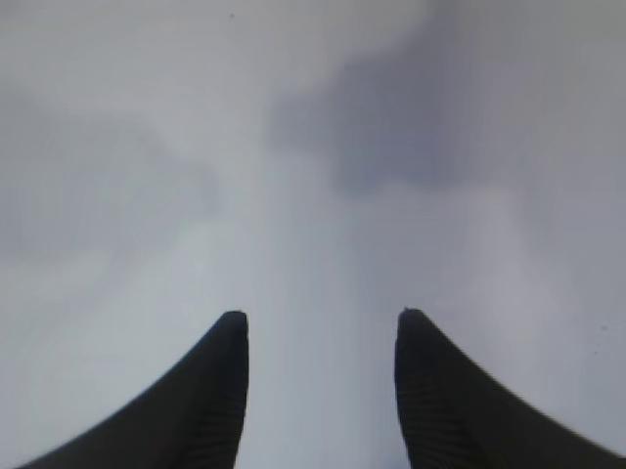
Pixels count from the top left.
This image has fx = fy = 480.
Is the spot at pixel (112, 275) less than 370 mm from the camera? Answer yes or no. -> Yes.
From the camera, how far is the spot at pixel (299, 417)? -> 245 mm or so.
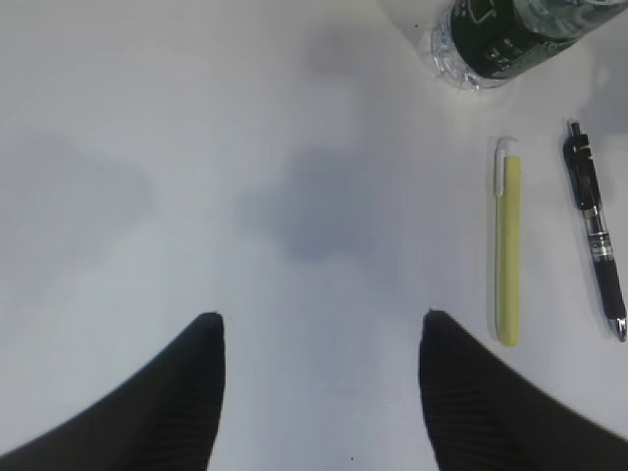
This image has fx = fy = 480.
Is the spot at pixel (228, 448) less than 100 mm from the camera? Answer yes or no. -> No.
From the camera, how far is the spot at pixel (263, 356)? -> 265 mm or so.
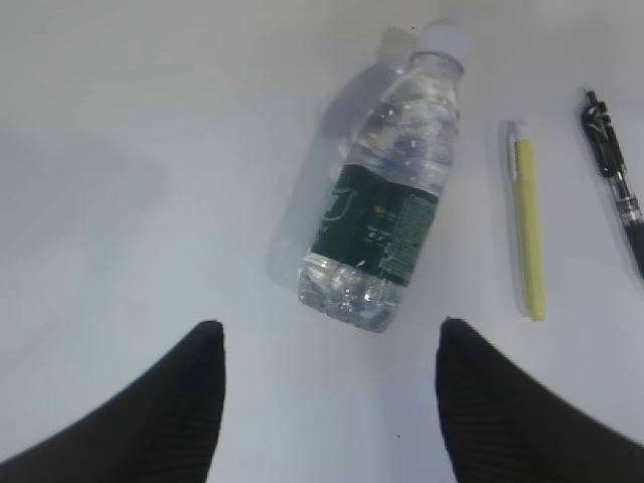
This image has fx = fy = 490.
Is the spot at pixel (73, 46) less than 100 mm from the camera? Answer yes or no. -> No.
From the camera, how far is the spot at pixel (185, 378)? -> 91 mm or so.
